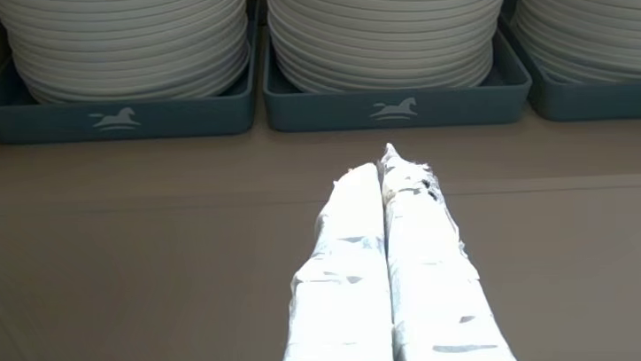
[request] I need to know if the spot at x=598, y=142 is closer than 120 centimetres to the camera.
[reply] Yep
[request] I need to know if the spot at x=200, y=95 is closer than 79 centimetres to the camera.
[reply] Yep
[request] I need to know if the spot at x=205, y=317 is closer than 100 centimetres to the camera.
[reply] Yep
